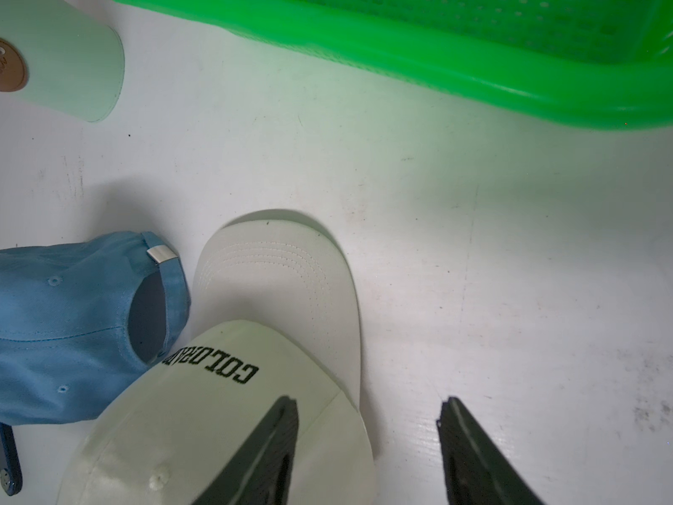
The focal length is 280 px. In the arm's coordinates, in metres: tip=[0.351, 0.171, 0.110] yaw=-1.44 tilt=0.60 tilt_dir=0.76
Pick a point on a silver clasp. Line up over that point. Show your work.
Silver clasp: pixel (162, 254)
Going straight down, the gripper lands at: (422, 332)
Error right in the picture ≈ -0.249 m
Error up in the picture ≈ 0.048 m
Picture right, in the arm's axes = (cos(yaw), sin(yaw)) = (cos(-1.44), sin(-1.44)) = (0.130, -0.991)
Picture up, in the arm's axes = (-sin(yaw), cos(yaw)) = (0.991, 0.130)
Move = error right × picture right + error up × picture up = -0.249 × (0.130, -0.991) + 0.048 × (0.991, 0.130) = (0.015, 0.253) m
Goal = tip + move = (0.351, 0.171) + (0.015, 0.253) = (0.366, 0.424) m
Length of the move = √(0.015² + 0.253²) = 0.253 m
Lined up to begin with (within 0.02 m)? 0.253 ≥ 0.02, so no
